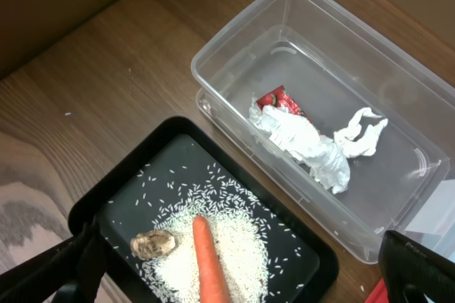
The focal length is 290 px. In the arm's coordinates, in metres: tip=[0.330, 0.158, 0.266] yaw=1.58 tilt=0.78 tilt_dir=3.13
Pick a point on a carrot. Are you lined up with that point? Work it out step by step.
Carrot: pixel (209, 261)
Going straight down, the gripper lands at: (236, 240)
Offset right in the picture: about -0.030 m
Offset up in the picture: about -0.023 m
Picture right, in the arm's axes = (cos(yaw), sin(yaw)) = (cos(1.58), sin(1.58)) = (-0.009, 1.000)
Picture up, in the arm's axes = (-sin(yaw), cos(yaw)) = (-1.000, -0.009)
Move = offset right * picture right + offset up * picture up = -0.030 * (-0.009, 1.000) + (-0.023) * (-1.000, -0.009) = (0.023, -0.030) m
Target = tip + move = (0.330, 0.158) + (0.023, -0.030) = (0.353, 0.128) m
Length of the move = sqrt(0.023^2 + (-0.030)^2) = 0.038 m
Lined up (within 0.02 m)? 0.038 >= 0.02, so no
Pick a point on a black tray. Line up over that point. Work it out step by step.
Black tray: pixel (177, 147)
Going straight down, the gripper lands at: (236, 240)
Offset right in the picture: about -0.082 m
Offset up in the picture: about 0.120 m
Picture right, in the arm's axes = (cos(yaw), sin(yaw)) = (cos(1.58), sin(1.58)) = (-0.009, 1.000)
Picture up, in the arm's axes = (-sin(yaw), cos(yaw)) = (-1.000, -0.009)
Move = offset right * picture right + offset up * picture up = -0.082 * (-0.009, 1.000) + 0.120 * (-1.000, -0.009) = (-0.119, -0.083) m
Target = tip + move = (0.330, 0.158) + (-0.119, -0.083) = (0.211, 0.075) m
Length of the move = sqrt((-0.119)^2 + (-0.083)^2) = 0.145 m
Lined up before moving (within 0.02 m)? 0.145 >= 0.02, so no
